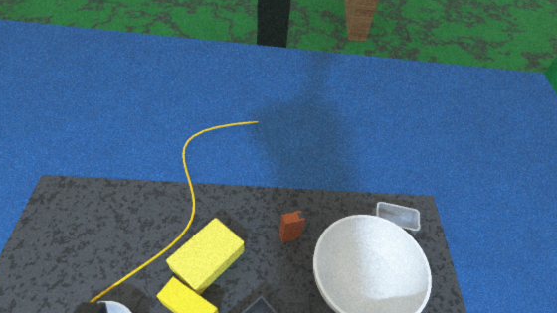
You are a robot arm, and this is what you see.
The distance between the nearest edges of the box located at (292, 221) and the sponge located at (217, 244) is 6 centimetres.
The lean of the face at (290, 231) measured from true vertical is 0 degrees.
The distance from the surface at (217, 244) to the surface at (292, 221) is 11 centimetres.
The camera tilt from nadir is 40 degrees.
